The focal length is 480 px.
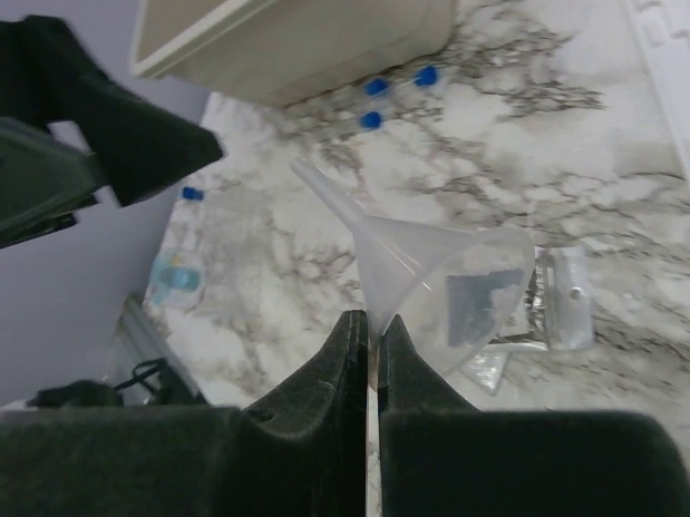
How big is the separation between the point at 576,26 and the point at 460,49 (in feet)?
0.30

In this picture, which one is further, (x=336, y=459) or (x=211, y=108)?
(x=211, y=108)

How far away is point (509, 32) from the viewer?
0.33 meters

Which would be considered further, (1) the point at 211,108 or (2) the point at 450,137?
(1) the point at 211,108

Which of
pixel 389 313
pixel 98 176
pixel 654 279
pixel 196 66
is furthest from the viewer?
pixel 196 66

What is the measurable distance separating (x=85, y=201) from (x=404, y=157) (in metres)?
0.25

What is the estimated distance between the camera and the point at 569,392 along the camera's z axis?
259mm

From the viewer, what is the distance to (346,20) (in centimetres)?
33.4

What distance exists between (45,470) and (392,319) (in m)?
0.10

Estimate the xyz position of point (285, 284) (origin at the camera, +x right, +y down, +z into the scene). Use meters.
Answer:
(-0.056, 0.025, 0.477)

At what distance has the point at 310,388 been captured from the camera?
0.287 feet

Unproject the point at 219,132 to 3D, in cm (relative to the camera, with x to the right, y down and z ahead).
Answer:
(-16.2, -16.5, 64.9)

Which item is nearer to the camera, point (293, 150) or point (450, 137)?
point (450, 137)

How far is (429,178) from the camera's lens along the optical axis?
0.36 metres

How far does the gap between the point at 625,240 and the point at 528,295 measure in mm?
61

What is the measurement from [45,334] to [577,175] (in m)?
0.74

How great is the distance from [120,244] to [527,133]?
627mm

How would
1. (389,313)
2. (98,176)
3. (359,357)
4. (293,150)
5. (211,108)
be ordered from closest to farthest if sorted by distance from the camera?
(359,357) < (389,313) < (98,176) < (293,150) < (211,108)

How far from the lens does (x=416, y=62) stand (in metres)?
0.40

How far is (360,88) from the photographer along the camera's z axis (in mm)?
443

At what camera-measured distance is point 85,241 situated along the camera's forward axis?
712mm

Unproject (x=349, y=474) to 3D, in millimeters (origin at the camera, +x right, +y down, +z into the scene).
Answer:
(1, 33, 74)

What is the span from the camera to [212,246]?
1.974ft
